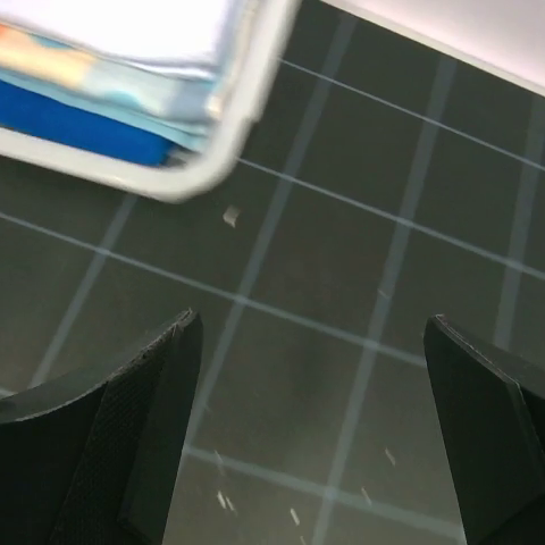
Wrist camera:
What lateral correction lines the TCP up with the blue towel at x=33, y=114? Left 209 mm.
Relative to the gripper, is the pastel towel at x=175, y=99 on the left? (Y/N) Y.
what's the forward distance to the pastel towel at x=175, y=99 from the fingertips along the tool axis ~234 mm.
